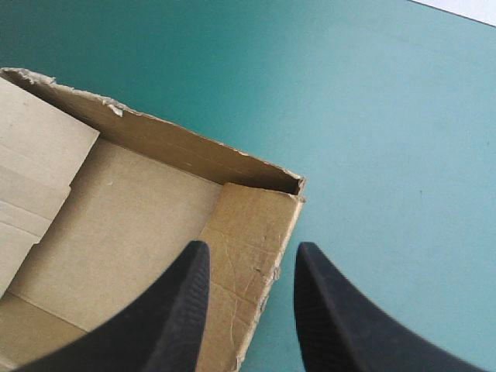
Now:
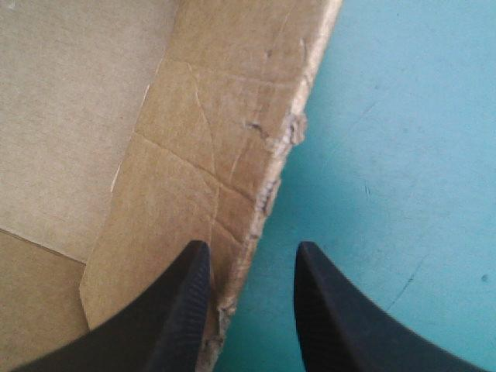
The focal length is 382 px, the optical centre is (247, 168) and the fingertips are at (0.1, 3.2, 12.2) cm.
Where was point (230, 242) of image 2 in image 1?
[243, 326]
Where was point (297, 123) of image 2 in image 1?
[277, 271]
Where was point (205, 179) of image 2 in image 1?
[230, 294]
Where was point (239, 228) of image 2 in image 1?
[248, 318]
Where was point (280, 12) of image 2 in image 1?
[270, 220]
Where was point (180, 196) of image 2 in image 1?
[212, 301]
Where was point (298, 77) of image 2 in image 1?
[277, 251]
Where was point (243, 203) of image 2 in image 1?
[250, 306]
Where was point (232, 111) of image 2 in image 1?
[246, 261]
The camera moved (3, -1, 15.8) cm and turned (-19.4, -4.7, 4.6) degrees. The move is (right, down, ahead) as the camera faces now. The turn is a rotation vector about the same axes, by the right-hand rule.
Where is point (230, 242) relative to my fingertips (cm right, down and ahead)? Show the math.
Same point in image 1: (243, 326)
Lens distortion: small
Without the rotation = (243, 326) rotated by (19.4, 4.7, -4.6) degrees = (281, 187)
Disparity in y = 187 - 242 = -55 px
Pixels from centre = 187 - 168 = 19 px
Depth = (focal length * move down - pixels from centre * move ahead) / disparity = (382 * (-1) - 19 * 15.8) / (-55) = (-382 - 300.2) / (-55) = -682.2 / (-55) = 12.4 cm
Right of the camera = (x - centre x) * depth / focal length = (230 - 247) * 12.4 / 382 = -0.6 cm
Down from the camera = (y - centre y) * depth / focal length = (242 - 168) * 12.4 / 382 = 2.4 cm
Offset = (right, down, depth) - fingertips = (-0.6, 2.4, 12.4) - (0.1, 3.2, 12.2) = (-0.7, -0.8, 0.2) cm
Between the fingers? yes
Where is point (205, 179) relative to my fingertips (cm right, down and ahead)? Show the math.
Same point in image 1: (230, 294)
Lens distortion: small
Without the rotation = (230, 294) rotated by (19.4, 4.7, -4.6) degrees = (266, 160)
Disparity in x = 266 - 205 = 61 px
Pixels from centre = 266 - 247 = 19 px
Depth = (focal length * move right - pixels from centre * move ahead) / disparity = (382 * 3 - 19 * 15.8) / 61 = (1146 - 300.2) / 61 = 845.8 / 61 = 13.9 cm
Right of the camera = (x - centre x) * depth / focal length = (205 - 247) * 13.9 / 382 = -1.5 cm
Down from the camera = (y - centre y) * depth / focal length = (179 - 168) * 13.9 / 382 = 0.4 cm
Offset = (right, down, depth) - fingertips = (-1.5, 0.4, 13.9) - (0.1, 3.2, 12.2) = (-1.6, -2.8, 1.7) cm
Between the fingers? no
